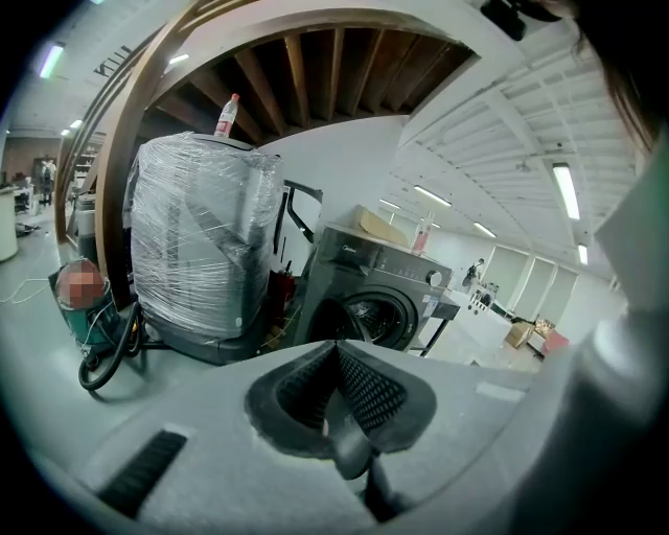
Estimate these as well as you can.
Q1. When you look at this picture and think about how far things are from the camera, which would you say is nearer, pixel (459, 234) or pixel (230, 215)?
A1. Pixel (230, 215), by the look of it.

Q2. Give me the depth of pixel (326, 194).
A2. The depth is 70.3 in.

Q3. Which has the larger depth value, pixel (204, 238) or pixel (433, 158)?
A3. Pixel (433, 158) is further away.

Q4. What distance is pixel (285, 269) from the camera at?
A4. Close to 42.4 in.

